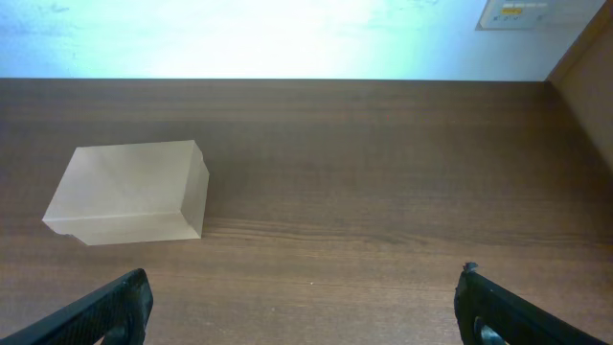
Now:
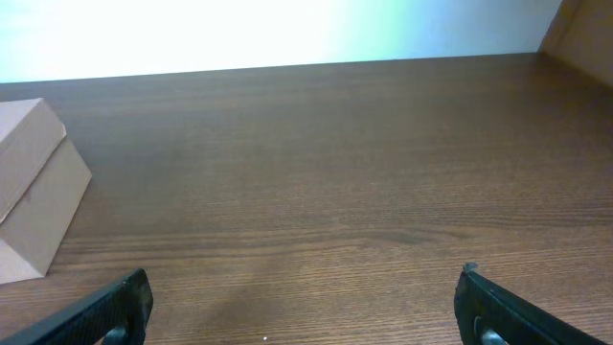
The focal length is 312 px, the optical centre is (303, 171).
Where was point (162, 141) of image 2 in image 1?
[246, 149]
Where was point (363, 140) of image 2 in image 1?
[380, 164]
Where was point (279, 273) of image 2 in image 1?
[319, 251]
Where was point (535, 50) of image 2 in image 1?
[543, 79]
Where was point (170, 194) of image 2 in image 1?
[257, 193]
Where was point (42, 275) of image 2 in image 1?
[200, 237]
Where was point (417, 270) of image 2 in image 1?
[392, 259]
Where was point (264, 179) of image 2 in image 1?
[313, 189]
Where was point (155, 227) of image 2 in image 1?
[251, 215]
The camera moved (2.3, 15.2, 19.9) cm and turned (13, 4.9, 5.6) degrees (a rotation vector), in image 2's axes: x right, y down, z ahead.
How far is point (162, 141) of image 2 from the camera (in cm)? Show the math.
Match in image 1: (246, 149)
Lens distortion: small
Corrected for the turn = (246, 149) rotated by (-13, -4.9, -5.6) degrees = (219, 228)
Parallax in y = 228 - 141 = 87 px
Pixels from centre = 228 - 171 = 57 px
Depth = (focal length * move down - pixels from centre * move ahead) / parallax = (312 * 15.2 - 57 * 19.9) / 87 = (4742.4 - 1134.3) / 87 = 3608.1 / 87 = 41.5 cm
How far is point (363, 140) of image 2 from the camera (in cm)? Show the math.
Match in image 1: (380, 164)
Lens distortion: small
Corrected for the turn = (380, 164) rotated by (-13, -4.9, -5.6) degrees = (356, 229)
Parallax in y = 229 - 140 = 89 px
Pixels from centre = 229 - 171 = 58 px
Depth = (focal length * move down - pixels from centre * move ahead) / parallax = (312 * 15.2 - 58 * 19.9) / 89 = (4742.4 - 1154.2) / 89 = 3588.2 / 89 = 40.3 cm
